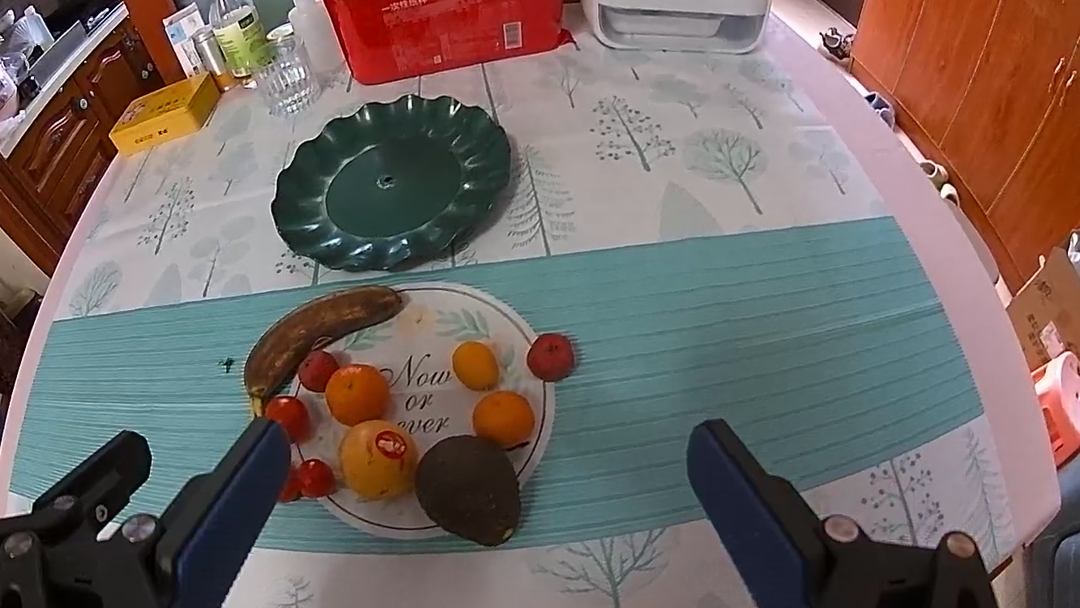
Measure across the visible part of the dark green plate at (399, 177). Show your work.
Real size: about 23.9 cm
Edge pixels: (281, 235), (504, 132)
Size in the image = sqrt((504 - 281)^2 + (235 - 132)^2) = 246 px
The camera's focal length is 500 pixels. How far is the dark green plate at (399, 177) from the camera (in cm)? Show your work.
Depth = focal length * real size / size in the image = 500 * 23.9 / 246 = 48.6 cm
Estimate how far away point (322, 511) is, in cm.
30.8
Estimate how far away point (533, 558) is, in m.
0.28
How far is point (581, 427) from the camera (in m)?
0.33
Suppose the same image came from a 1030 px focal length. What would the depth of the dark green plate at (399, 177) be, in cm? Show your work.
Depth = focal length * real size / size in the image = 1030 * 23.9 / 246 = 100.1 cm
